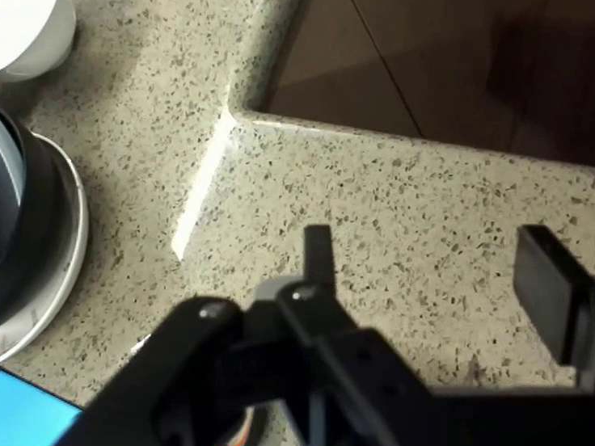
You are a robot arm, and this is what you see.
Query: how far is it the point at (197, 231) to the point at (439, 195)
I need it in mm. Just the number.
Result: 161
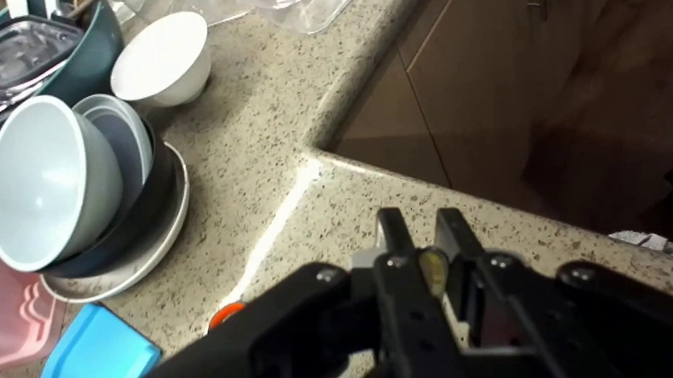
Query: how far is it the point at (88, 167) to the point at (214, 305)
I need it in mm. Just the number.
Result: 152
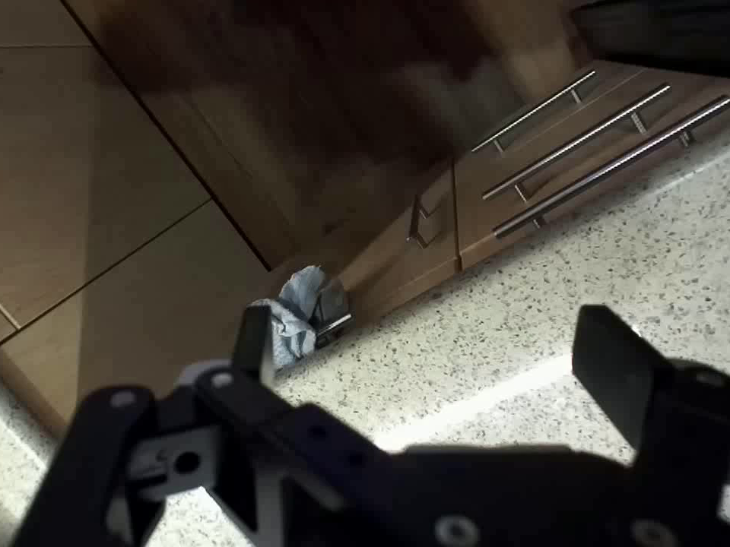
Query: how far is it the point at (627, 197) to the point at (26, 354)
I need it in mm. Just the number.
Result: 671
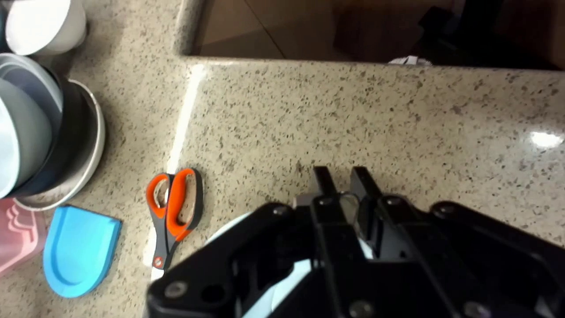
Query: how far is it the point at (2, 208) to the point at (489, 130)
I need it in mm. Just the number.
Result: 576
